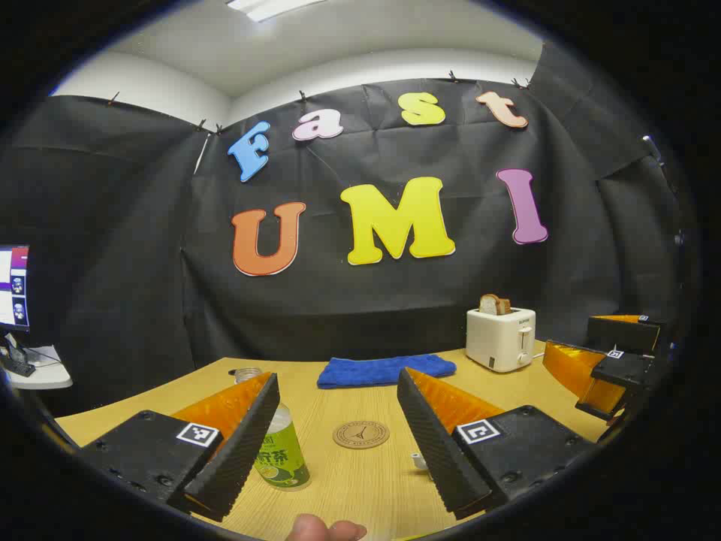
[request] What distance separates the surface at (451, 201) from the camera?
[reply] 73.7 cm.
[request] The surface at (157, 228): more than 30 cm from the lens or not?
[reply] Yes.
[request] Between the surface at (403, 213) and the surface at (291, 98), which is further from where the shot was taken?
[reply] The surface at (291, 98).
